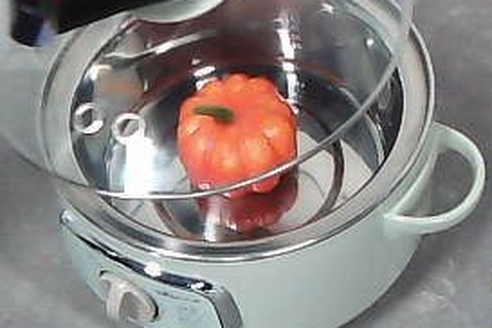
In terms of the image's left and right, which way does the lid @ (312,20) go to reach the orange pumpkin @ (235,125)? Left.
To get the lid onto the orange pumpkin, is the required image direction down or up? Down.
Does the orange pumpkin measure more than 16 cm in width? No.
